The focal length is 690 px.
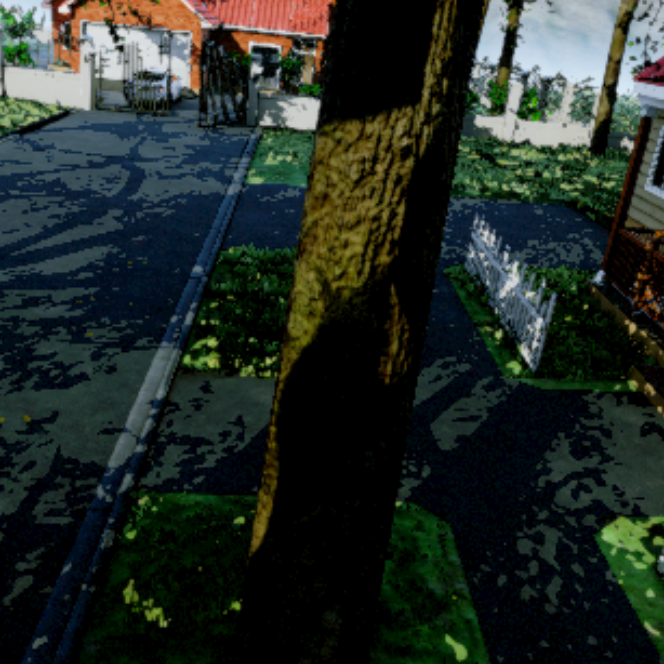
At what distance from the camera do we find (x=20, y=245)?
11366mm

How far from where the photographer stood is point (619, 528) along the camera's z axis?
6351 mm

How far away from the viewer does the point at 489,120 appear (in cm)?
2634

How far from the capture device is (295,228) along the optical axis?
1385cm

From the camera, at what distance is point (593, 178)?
20865mm

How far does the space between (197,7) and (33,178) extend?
64.7 ft

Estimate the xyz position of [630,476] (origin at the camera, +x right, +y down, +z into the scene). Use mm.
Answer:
(2930, 1396, 7051)

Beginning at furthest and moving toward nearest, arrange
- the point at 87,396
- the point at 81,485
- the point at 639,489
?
the point at 87,396 → the point at 639,489 → the point at 81,485

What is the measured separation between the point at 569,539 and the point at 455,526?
986 mm

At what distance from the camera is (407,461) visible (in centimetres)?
690

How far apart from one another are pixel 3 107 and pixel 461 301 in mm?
19816

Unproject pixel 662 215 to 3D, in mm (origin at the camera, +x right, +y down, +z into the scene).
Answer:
(6859, -2484, 14490)

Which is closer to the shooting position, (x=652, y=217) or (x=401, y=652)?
(x=401, y=652)

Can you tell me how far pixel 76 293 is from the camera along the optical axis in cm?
989

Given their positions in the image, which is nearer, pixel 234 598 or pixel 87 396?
pixel 234 598

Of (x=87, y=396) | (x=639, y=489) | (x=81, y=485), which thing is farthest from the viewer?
(x=87, y=396)

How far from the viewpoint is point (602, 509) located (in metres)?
6.56

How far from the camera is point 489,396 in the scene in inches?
326

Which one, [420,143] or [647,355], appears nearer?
[420,143]

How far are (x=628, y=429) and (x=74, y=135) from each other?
60.0 feet

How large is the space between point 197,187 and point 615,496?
40.5 feet

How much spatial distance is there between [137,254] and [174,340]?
332cm

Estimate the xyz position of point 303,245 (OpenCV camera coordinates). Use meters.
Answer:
(-0.14, -0.43, 3.33)
